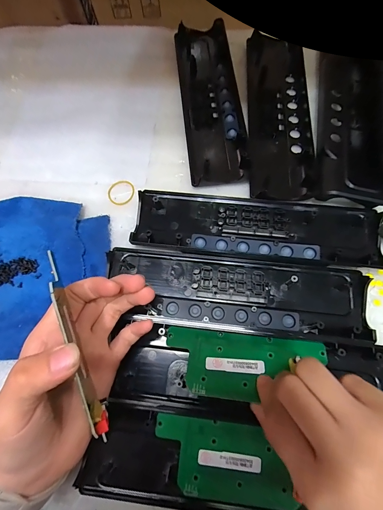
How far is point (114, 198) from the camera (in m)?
0.301
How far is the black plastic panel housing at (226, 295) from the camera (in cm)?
25.8
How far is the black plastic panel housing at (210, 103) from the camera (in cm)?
32.9
